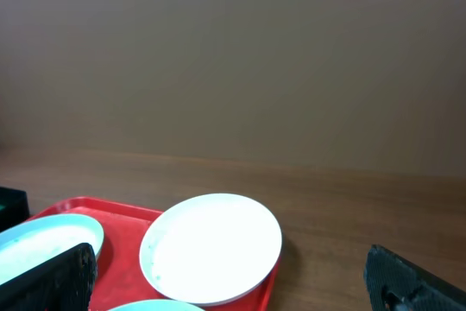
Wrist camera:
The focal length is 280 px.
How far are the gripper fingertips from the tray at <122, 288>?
around 302mm
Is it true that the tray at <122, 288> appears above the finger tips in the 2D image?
no
